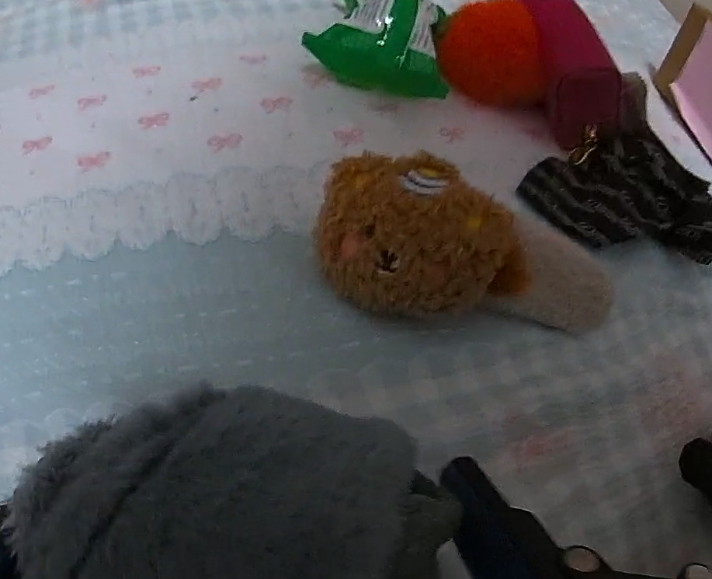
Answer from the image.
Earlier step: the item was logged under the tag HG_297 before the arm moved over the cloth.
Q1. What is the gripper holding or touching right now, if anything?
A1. Possibly the grey fuzzy item; contact is unclear

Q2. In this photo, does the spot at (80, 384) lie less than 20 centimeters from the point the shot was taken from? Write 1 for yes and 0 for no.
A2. 1

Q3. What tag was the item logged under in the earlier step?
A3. HG_297

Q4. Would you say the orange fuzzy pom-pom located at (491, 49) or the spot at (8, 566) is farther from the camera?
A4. The orange fuzzy pom-pom located at (491, 49)

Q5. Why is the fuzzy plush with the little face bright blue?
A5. The fuzzy plush with the face is brown, not blue.

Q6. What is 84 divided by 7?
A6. 12

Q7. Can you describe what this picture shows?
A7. A brown plush with a small face lies on a pale patterned cloth, with a grey furry item in front and a green packet, an orange fuzzy ball, a magenta item and a dark striped fabric piece behind it.

